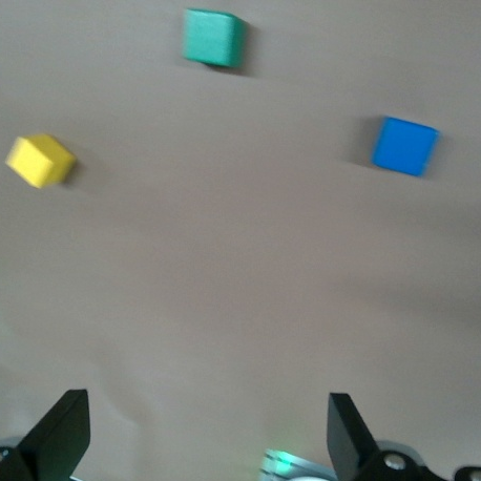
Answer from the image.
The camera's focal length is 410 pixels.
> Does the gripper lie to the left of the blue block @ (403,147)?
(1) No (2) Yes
2
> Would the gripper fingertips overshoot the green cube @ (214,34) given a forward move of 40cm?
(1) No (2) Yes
2
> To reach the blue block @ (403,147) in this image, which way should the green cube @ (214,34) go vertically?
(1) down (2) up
1
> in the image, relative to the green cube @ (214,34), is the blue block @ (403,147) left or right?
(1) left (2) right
2
